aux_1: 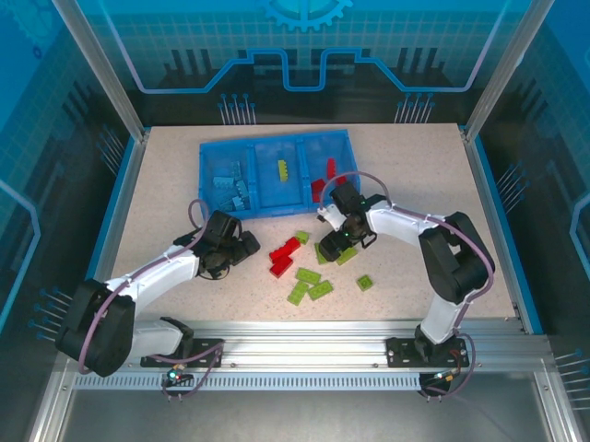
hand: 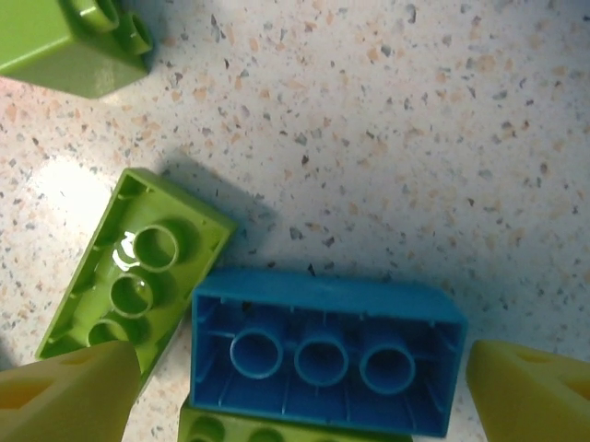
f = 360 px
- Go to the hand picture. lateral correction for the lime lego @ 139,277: left
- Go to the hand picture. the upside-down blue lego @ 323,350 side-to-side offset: right by 6mm
